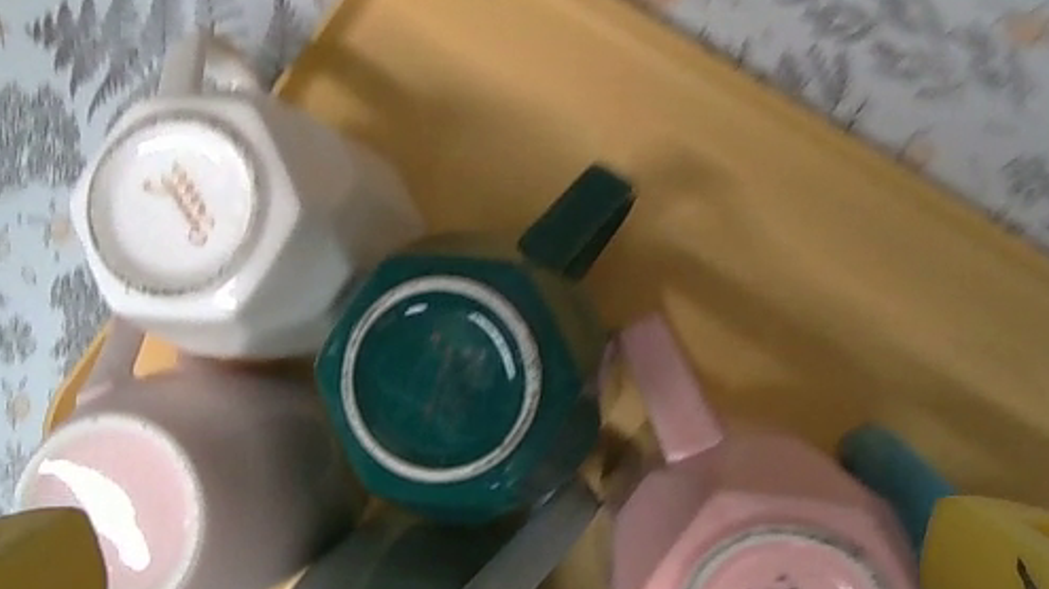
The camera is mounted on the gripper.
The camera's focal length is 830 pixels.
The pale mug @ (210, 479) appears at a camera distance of 21 centimeters.
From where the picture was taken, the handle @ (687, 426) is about 21 centimeters away.
